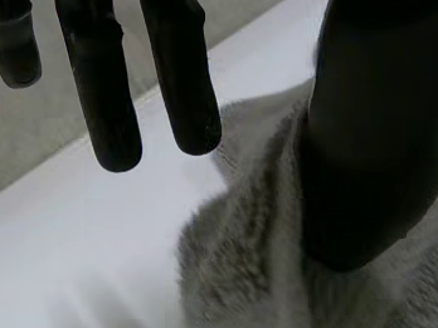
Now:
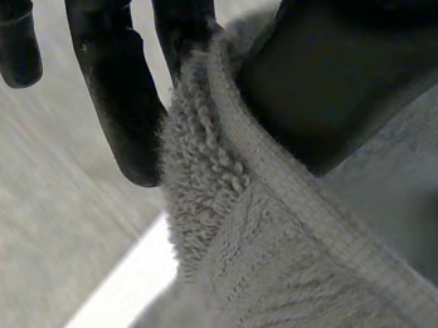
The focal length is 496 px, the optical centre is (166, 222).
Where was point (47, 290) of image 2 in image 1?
[42, 117]
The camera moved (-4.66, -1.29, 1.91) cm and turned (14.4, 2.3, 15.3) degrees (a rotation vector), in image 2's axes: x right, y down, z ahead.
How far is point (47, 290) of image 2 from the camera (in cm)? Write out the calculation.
Match in image 1: (42, 117)
Lens distortion: small
Without the rotation = (42, 117) rotated by (-14.4, -2.3, -15.3) degrees = (16, 280)
Shift in x = 16 - 47 = -31 px
Pixels from centre = 16 - 166 = -150 px
Depth = (focal length · move right - pixels from centre · move ahead) / shift = (496 · (-4.66) - (-150) · 1.91) / (-31) = (-2311.36 - (-286.5)) / (-31) = -2024.86 / (-31) = 65.3 cm
